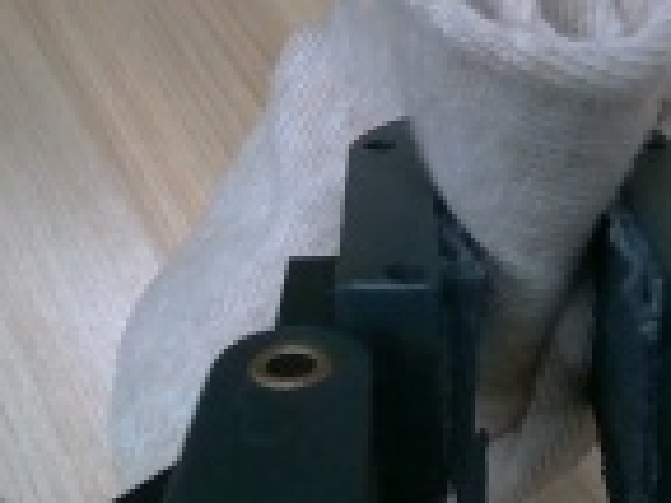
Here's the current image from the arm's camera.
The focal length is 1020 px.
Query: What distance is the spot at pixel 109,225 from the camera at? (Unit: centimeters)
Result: around 17.0 cm
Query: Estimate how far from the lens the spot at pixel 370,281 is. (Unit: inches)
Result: around 2.8 in
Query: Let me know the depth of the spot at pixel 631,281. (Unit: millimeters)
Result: around 77 mm
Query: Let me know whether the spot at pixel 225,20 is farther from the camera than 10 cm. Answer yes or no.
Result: yes
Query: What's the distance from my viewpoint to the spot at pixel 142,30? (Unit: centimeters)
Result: around 18.1 cm
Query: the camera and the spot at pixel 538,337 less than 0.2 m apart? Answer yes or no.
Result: yes
